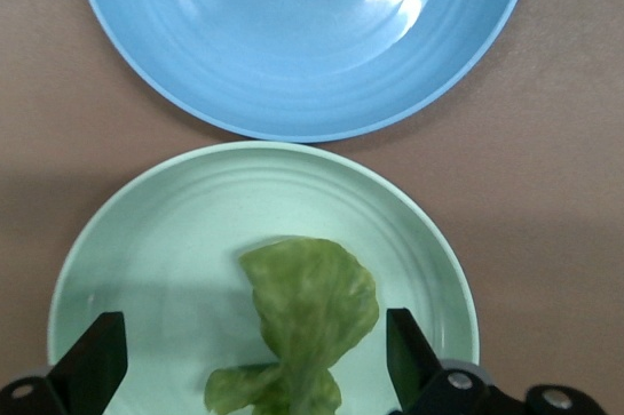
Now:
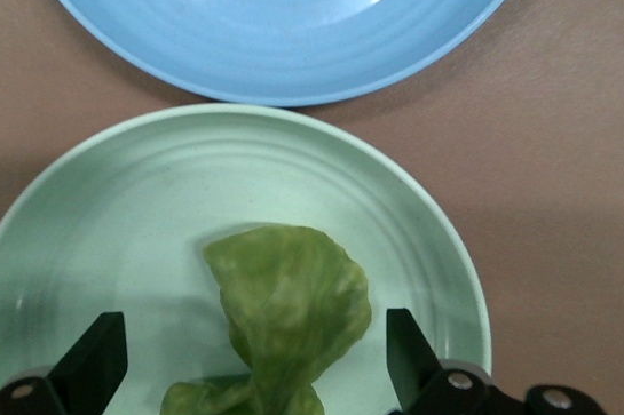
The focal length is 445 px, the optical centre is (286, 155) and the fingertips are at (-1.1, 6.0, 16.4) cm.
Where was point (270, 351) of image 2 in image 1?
[296, 341]
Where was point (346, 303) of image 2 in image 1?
[357, 302]
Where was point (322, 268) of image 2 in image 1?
[337, 273]
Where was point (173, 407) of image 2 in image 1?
[216, 388]
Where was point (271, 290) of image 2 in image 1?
[296, 292]
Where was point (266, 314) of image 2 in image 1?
[292, 311]
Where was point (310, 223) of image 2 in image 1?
[327, 235]
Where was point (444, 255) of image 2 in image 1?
[440, 263]
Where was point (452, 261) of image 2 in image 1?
[446, 269]
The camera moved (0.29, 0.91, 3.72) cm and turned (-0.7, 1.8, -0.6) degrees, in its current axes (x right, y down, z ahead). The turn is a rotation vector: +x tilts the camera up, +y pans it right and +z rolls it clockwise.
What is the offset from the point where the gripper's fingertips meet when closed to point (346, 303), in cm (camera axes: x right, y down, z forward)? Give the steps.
Match in image 1: (357, 302)
Lens distortion: small
With the camera's turn undone = (357, 302) rotated by (0.7, -1.8, 0.6) degrees = (341, 296)
Disparity in y = 296 − 303 = -7 px, too small to triangulate
Depth by eye ≈ 16.4 cm
Right of the camera = (x − centre x) × depth ÷ focal length = (346 − 286) × 16.4 ÷ 445 = 2.2 cm
Down from the camera = (y − centre y) × depth ÷ focal length = (303 − 155) × 16.4 ÷ 445 = 5.5 cm
Offset = (right, down, depth) − fingertips = (2.2, 5.5, 16.4) − (-1.1, 6.0, 16.4) = (3.3, -0.5, 0.0) cm
Between the fingers? maybe
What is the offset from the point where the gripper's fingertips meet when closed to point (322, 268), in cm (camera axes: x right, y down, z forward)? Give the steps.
Match in image 1: (337, 273)
Lens distortion: small
With the camera's turn undone = (337, 273) rotated by (0.7, -1.8, 0.6) degrees = (322, 267)
Disparity in y = 267 − 268 = -1 px, too small to triangulate
Depth by eye ≈ 15.9 cm
Right of the camera = (x − centre x) × depth ÷ focal length = (322 − 286) × 15.9 ÷ 445 = 1.3 cm
Down from the camera = (y − centre y) × depth ÷ focal length = (268 − 155) × 15.9 ÷ 445 = 4.0 cm
Offset = (right, down, depth) − fingertips = (1.3, 4.0, 15.9) − (-1.1, 6.0, 16.4) = (2.4, -2.0, -0.5) cm
Between the fingers? no
